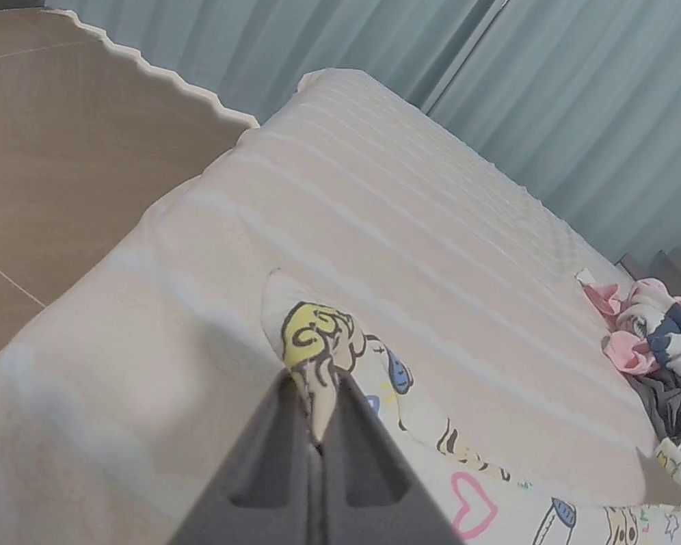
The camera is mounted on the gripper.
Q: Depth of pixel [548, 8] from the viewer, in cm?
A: Roughly 88.9cm.
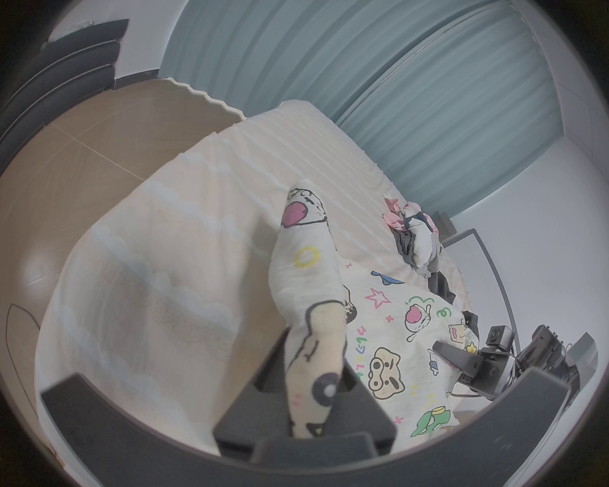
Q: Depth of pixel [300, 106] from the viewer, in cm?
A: Roughly 68.2cm.
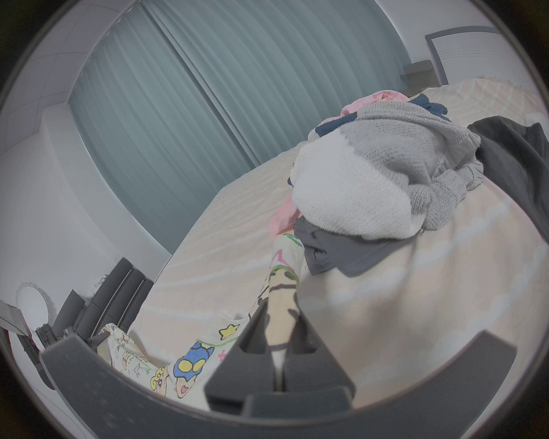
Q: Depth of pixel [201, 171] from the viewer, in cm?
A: Roughly 120.7cm.
